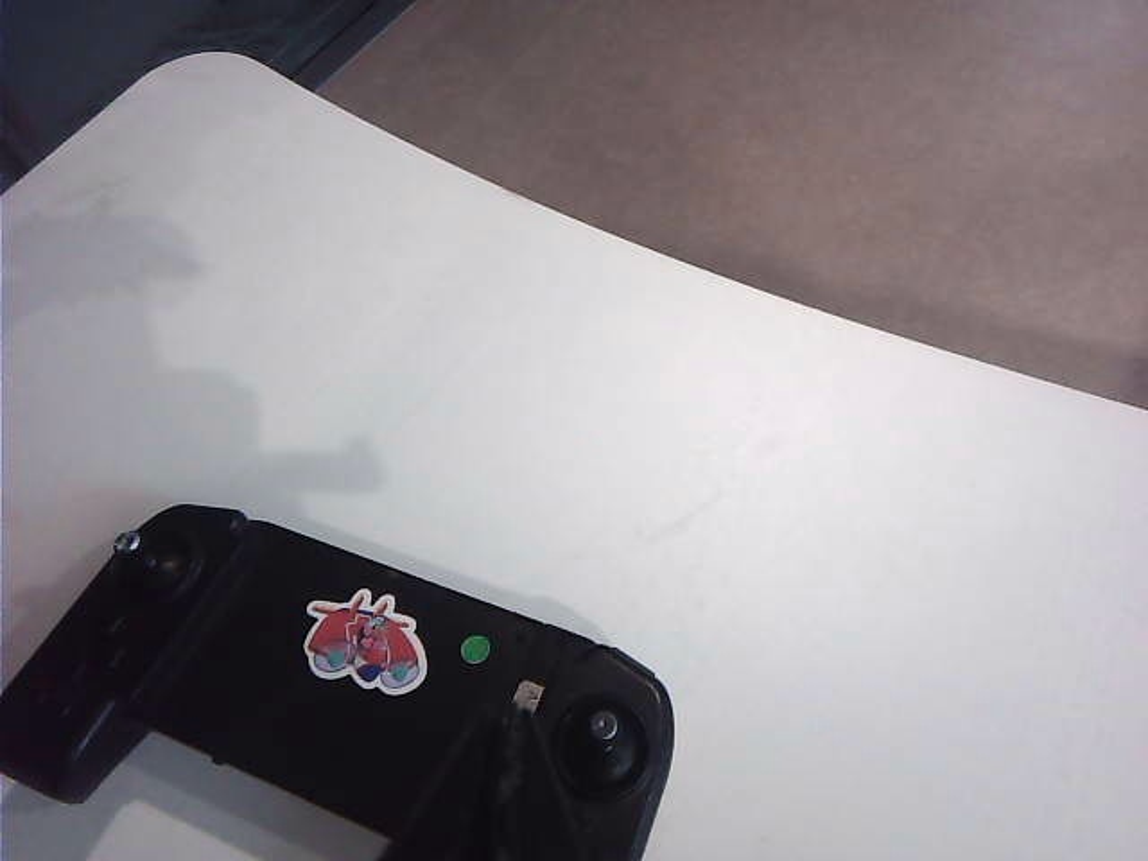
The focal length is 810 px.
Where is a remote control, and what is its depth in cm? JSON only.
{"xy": [271, 689], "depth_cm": 28.2}
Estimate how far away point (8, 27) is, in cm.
108.1
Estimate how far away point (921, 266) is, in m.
1.15
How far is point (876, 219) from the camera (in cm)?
119.8
